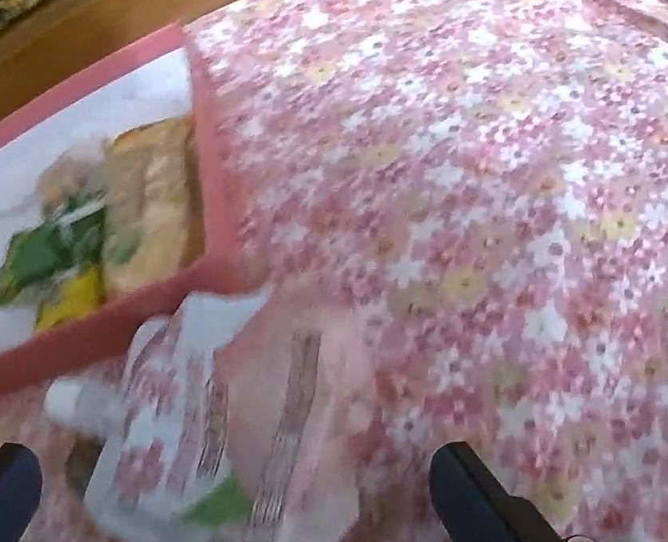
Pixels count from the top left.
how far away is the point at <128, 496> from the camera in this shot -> 10.5 cm
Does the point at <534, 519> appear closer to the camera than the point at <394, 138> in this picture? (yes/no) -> Yes
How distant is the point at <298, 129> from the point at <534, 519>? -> 17.7 cm
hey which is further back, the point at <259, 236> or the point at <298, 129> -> The point at <298, 129>
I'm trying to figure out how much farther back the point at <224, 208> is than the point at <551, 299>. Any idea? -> 3.5 cm
